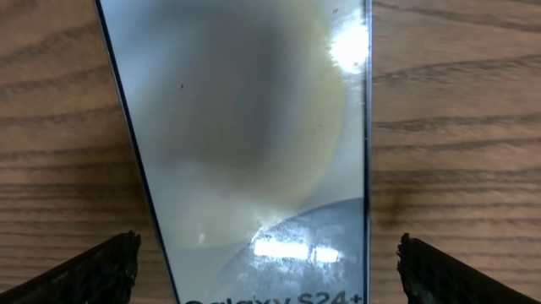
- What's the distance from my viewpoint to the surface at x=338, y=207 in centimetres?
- 9 centimetres
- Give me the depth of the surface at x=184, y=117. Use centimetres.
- 9 centimetres
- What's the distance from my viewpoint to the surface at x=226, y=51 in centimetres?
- 8 centimetres
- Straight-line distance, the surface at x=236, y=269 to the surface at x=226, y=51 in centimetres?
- 8 centimetres
